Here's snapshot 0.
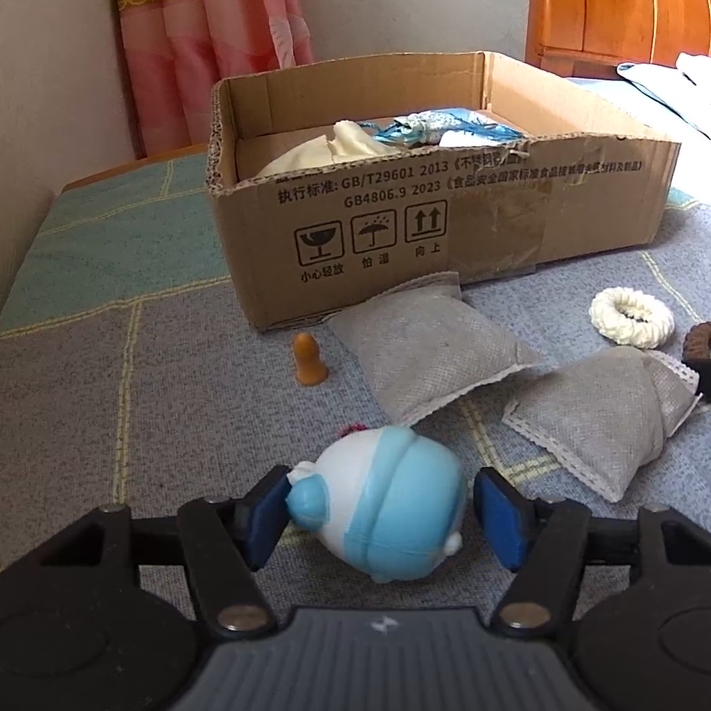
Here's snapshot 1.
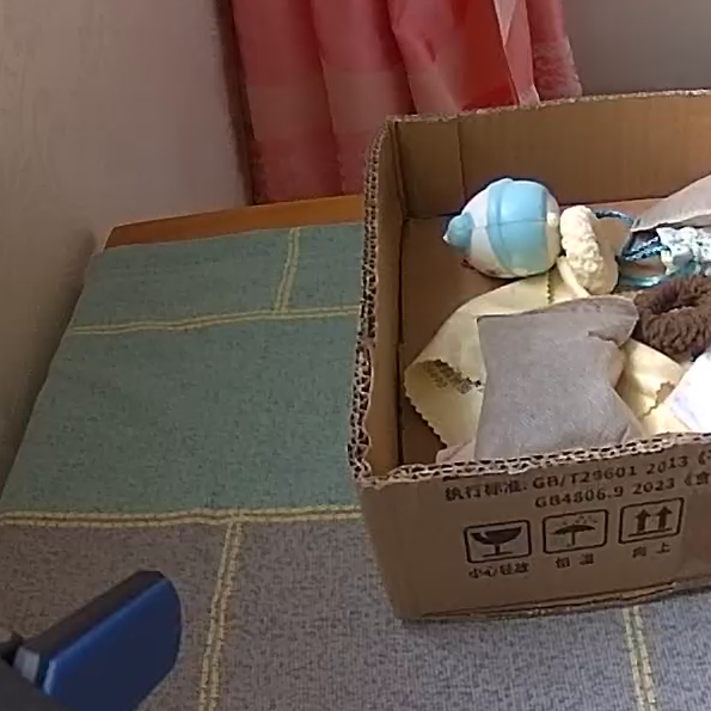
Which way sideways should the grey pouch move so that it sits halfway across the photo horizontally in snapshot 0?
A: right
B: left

B

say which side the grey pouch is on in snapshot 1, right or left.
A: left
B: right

B

